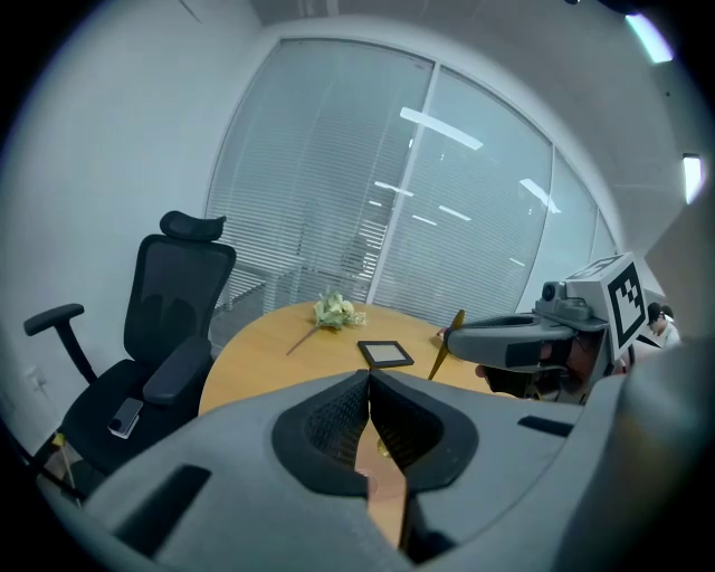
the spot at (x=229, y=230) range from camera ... 0.784m
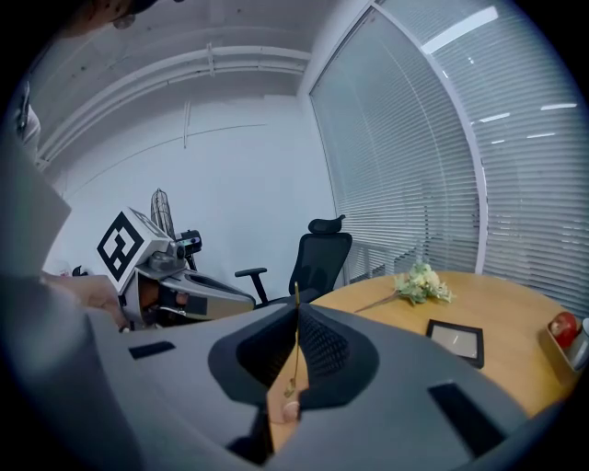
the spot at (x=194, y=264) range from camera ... 0.865m
